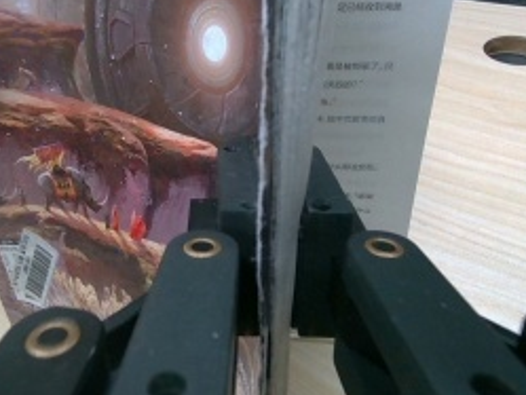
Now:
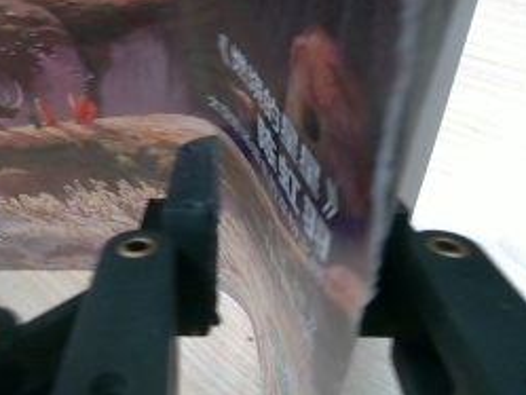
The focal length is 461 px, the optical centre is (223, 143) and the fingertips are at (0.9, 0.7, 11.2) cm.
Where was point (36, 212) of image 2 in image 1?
[80, 299]
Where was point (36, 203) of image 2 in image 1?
[83, 291]
